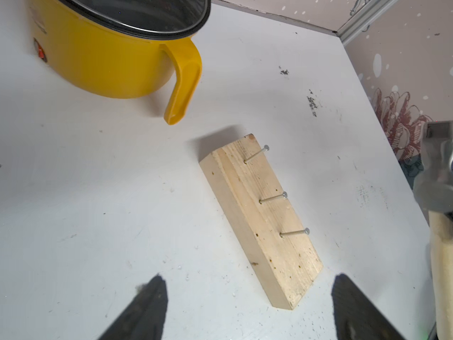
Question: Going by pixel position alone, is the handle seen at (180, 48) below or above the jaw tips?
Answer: above

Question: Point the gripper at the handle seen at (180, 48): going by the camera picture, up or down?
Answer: up

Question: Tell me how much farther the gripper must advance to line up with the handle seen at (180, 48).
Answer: 18.1 cm

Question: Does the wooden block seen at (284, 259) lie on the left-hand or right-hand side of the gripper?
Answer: right

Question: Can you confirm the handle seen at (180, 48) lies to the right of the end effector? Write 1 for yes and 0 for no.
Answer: 0

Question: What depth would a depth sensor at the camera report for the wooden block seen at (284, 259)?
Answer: 30.0 cm

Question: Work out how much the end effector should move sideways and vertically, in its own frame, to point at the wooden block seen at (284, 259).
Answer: 4.5 cm to the right; 16.3 cm down

